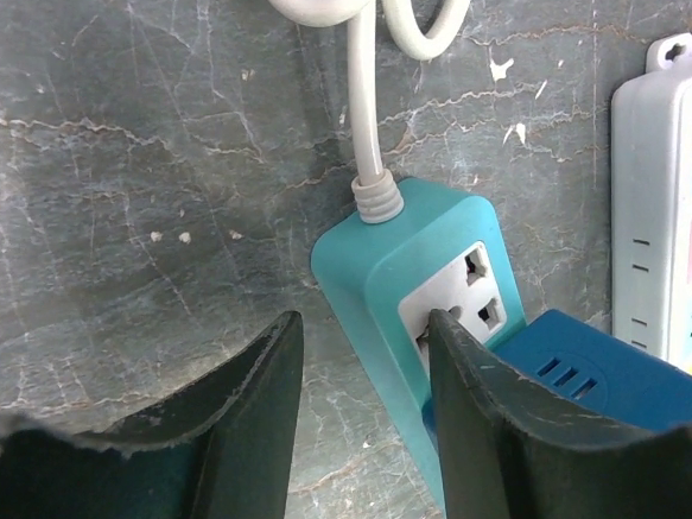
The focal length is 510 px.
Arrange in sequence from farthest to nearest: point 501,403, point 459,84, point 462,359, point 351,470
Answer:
point 351,470 > point 459,84 > point 462,359 > point 501,403

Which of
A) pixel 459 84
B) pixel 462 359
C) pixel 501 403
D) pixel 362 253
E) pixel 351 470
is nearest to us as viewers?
pixel 501 403

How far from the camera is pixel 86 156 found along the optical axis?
12.0 centimetres

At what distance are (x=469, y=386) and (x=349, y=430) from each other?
10.3 centimetres

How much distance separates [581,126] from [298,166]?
0.408 ft

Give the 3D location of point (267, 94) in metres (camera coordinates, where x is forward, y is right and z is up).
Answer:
(0.137, -0.021, 0.044)

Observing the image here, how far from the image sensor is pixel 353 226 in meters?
0.147

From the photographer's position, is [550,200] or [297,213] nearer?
[297,213]

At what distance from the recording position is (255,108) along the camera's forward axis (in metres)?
0.136

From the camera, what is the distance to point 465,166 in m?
0.177

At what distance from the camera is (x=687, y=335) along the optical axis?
232 mm

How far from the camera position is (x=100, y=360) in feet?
0.440

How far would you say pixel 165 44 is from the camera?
12.2cm

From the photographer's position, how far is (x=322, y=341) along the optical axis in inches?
6.56

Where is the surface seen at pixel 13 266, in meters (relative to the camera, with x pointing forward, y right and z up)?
(0.119, -0.075, -0.002)

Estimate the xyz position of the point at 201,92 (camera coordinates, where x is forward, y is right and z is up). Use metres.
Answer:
(0.128, -0.036, 0.041)

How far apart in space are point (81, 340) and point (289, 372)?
0.055 m

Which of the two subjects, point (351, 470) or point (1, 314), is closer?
point (1, 314)

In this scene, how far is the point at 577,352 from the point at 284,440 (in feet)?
0.291

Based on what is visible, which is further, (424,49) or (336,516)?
(336,516)

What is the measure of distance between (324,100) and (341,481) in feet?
0.437

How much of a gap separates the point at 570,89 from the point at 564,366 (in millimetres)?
111

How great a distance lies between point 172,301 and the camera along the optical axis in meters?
0.139
